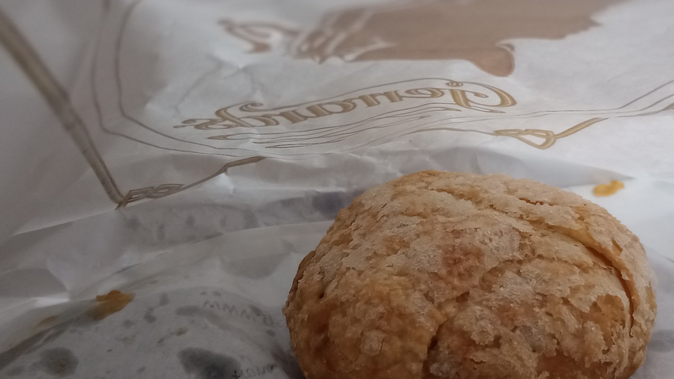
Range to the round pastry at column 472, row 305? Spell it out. twelve centimetres
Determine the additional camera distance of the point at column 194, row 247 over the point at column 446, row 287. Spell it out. four centimetres
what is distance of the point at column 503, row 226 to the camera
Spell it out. twelve centimetres
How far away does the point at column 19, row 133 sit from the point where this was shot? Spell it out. ten centimetres
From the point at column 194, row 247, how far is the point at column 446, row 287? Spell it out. six centimetres
